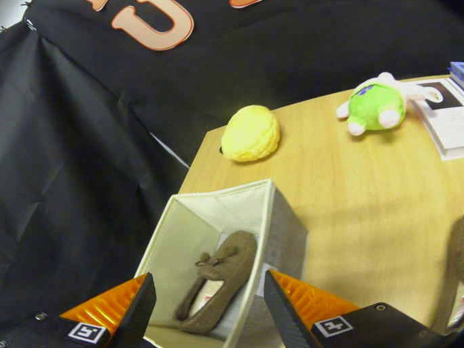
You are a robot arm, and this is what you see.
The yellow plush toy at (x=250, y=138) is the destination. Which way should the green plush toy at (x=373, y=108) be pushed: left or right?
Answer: Left.
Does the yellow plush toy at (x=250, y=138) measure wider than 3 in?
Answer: Yes.
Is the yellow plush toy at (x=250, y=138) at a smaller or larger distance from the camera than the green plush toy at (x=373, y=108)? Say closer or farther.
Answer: Farther.
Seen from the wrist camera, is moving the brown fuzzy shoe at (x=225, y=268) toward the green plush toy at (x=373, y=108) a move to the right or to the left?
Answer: Right.
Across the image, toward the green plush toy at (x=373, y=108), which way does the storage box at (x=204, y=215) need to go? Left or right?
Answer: Right.
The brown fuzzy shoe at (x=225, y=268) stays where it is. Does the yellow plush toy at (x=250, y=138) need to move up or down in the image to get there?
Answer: Down.
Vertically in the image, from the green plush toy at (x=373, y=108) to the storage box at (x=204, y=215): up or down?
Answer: Down.
